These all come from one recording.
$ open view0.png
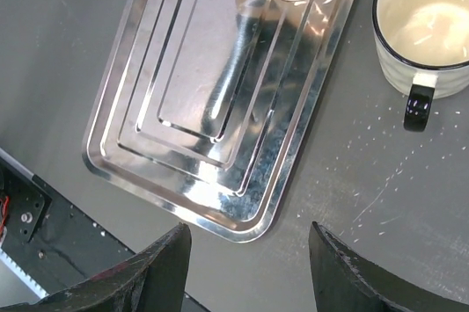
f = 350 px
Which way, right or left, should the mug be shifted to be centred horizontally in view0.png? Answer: left
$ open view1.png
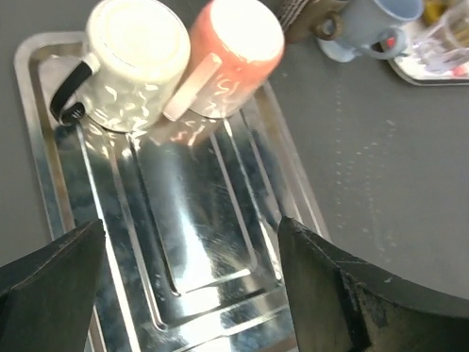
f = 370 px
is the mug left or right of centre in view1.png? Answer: left
